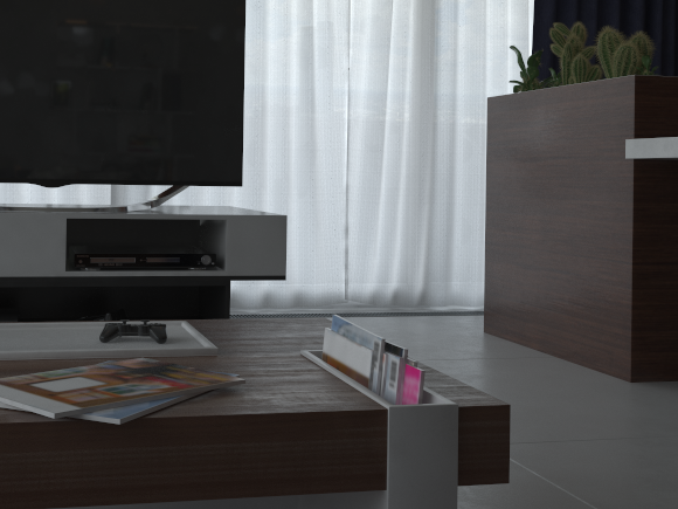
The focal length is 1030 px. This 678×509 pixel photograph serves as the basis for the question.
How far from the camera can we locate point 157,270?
3111 mm

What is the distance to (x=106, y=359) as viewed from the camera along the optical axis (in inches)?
62.0

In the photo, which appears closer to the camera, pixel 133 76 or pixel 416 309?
pixel 133 76

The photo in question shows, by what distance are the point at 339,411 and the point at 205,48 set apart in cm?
223

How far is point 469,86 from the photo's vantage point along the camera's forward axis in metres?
5.04

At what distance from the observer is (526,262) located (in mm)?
3985

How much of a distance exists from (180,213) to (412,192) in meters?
2.00

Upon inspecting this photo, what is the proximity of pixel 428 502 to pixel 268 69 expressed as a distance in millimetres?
3633

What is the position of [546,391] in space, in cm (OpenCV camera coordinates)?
(61, 40, 318)

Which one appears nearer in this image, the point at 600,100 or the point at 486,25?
the point at 600,100

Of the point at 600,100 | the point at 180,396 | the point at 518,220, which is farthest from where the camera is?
the point at 518,220

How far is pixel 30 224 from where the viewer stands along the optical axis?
298cm

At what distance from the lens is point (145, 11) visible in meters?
3.23

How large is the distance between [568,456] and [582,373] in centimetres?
108

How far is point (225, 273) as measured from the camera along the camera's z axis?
3.17 meters

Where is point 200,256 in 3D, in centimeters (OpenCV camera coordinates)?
(-42, 1, 314)

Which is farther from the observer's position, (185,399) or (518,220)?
(518,220)

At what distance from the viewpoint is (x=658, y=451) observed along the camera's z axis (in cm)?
253

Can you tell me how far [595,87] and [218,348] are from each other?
220 centimetres

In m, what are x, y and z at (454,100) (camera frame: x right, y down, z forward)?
(0.56, -0.75, 5.01)

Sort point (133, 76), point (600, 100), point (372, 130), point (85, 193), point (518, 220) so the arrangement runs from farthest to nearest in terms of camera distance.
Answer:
point (372, 130), point (85, 193), point (518, 220), point (600, 100), point (133, 76)

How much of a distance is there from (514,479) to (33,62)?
1.91m

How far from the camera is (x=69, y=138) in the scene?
125 inches
